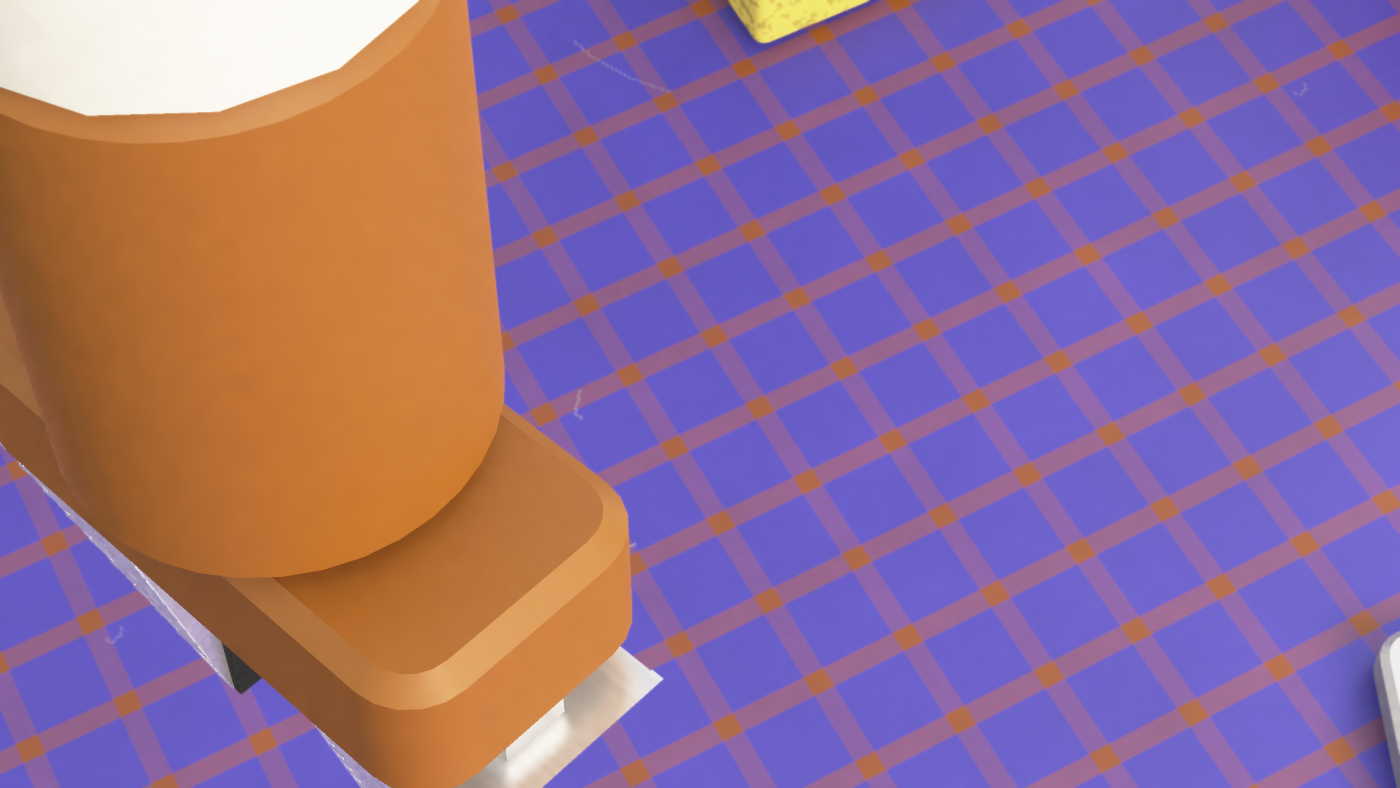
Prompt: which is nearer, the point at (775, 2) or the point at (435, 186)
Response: Closer: the point at (435, 186)

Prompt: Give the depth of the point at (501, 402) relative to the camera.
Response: Estimated at 31.8 centimeters.

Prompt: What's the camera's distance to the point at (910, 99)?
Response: It's about 74.8 centimeters away.

